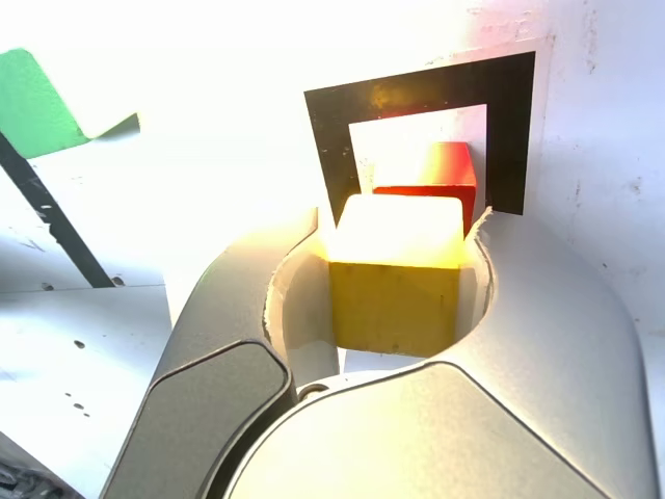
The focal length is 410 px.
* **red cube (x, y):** (442, 174)
